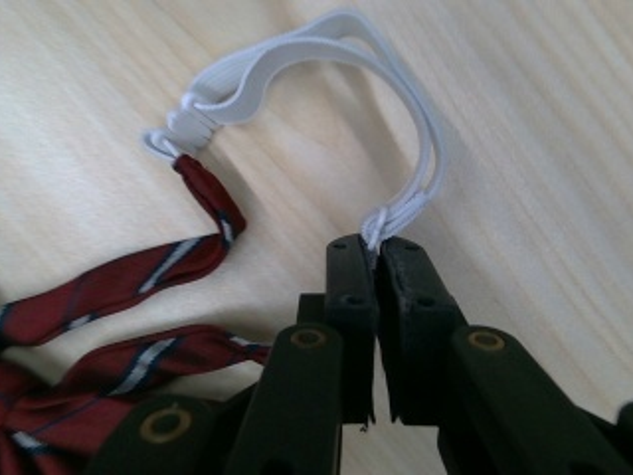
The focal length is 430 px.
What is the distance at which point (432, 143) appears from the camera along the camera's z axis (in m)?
0.12

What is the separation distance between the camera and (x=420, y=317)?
7.3 cm

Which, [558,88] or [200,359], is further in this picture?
[558,88]

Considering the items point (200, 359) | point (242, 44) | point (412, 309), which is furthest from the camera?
point (242, 44)

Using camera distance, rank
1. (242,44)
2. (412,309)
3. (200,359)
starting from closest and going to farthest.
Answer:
1. (412,309)
2. (200,359)
3. (242,44)

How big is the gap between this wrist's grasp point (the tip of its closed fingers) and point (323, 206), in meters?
0.02

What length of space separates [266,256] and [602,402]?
11.5cm

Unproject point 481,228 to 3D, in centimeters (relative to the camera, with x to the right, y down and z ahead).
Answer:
(4.9, -0.3, 12.7)

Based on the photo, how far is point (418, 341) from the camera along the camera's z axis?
74mm

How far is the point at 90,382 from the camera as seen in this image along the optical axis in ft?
0.33

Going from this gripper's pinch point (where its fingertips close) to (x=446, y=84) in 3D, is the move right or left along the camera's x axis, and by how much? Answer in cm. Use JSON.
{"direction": "right", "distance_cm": 2.6}

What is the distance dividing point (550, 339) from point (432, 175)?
0.207 ft

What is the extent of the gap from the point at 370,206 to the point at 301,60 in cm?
4.6

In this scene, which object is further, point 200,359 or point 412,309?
point 200,359

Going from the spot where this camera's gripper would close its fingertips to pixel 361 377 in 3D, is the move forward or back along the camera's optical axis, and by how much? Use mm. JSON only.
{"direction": "back", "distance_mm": 37}

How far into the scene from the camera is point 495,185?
0.414 feet

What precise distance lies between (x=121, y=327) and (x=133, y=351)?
26 millimetres

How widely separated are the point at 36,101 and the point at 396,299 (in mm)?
116

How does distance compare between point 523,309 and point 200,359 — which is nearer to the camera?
point 200,359

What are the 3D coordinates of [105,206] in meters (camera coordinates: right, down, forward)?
(-0.061, -0.009, 0.126)

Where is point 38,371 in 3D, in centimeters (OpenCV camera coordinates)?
(-8.3, 4.0, 13.0)

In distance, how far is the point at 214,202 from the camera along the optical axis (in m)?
0.12

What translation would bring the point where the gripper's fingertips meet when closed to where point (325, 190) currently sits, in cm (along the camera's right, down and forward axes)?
(-0.9, -2.0, 1.4)

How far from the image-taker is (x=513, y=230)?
0.13m

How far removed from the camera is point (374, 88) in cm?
12.3

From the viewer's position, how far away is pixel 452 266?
0.420 ft
